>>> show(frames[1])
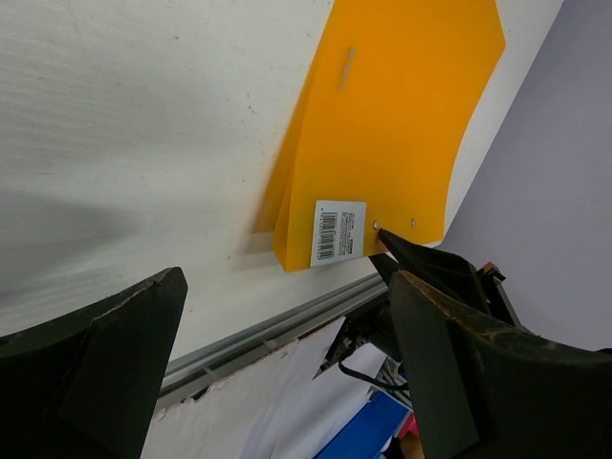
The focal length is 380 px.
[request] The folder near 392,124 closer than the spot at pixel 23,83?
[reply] No
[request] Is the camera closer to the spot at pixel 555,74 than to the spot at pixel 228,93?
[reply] No
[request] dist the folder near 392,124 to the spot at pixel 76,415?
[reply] Approximately 27.8cm.
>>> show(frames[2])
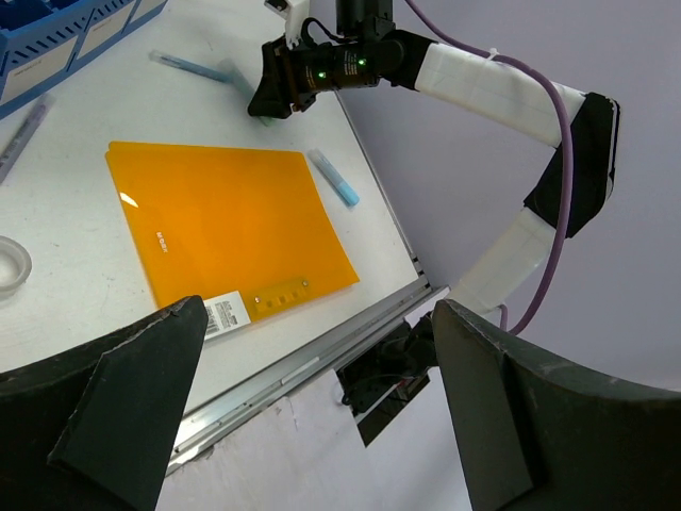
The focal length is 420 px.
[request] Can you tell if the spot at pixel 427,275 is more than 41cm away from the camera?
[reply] Yes
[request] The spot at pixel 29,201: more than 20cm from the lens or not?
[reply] Yes
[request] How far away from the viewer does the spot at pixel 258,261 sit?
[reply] 55.3cm from the camera.
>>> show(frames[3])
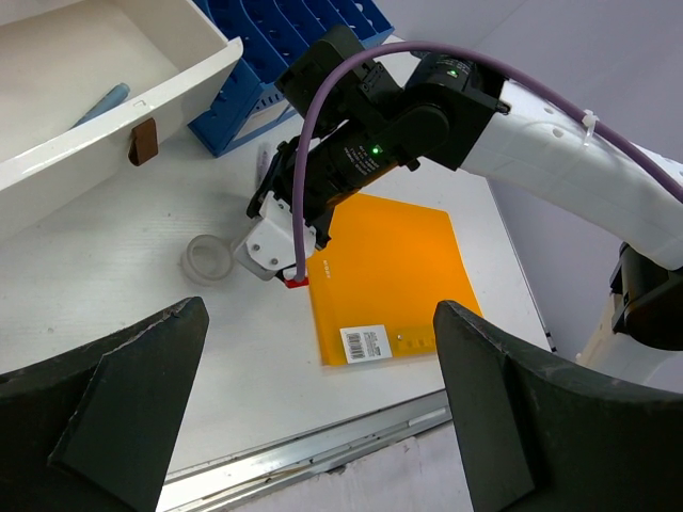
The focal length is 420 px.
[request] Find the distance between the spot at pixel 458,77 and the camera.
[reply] I'd say 27.8cm.
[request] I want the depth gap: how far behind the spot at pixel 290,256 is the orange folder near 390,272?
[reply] 24.9cm farther.
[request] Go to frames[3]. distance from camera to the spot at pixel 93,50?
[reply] Its depth is about 35.7cm.
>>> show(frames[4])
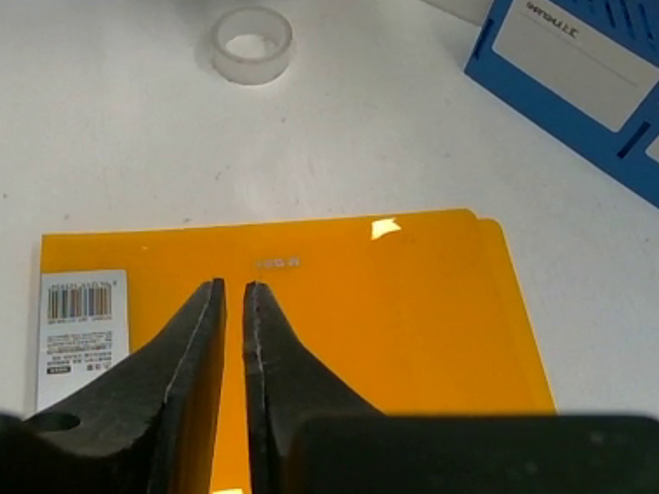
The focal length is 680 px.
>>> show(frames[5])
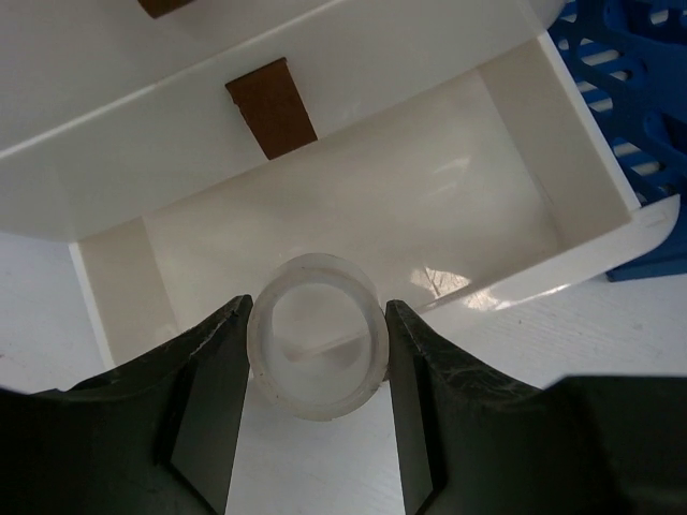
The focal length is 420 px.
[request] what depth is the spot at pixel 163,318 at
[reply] 26.3cm, roughly.
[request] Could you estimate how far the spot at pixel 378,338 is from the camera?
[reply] About 13.6cm from the camera.
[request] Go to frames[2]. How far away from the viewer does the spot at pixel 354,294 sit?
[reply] Its depth is about 67.2cm.
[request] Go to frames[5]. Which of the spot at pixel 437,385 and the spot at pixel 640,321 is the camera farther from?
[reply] Farther: the spot at pixel 640,321
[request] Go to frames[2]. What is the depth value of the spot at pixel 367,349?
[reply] 64.6cm.
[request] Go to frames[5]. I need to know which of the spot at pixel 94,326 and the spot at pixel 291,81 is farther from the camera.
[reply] I think the spot at pixel 94,326.
